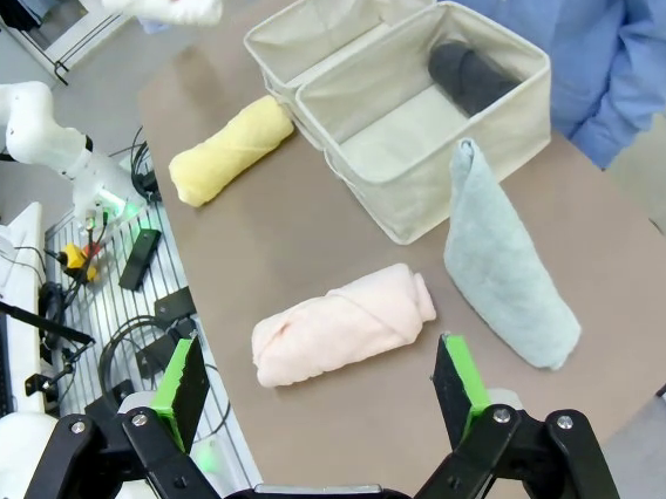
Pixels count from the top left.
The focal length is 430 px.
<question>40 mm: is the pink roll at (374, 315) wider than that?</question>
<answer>yes</answer>
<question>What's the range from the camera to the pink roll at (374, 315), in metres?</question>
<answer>I'd say 0.443 m.</answer>
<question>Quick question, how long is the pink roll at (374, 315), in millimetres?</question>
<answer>Around 212 mm, longest side.</answer>
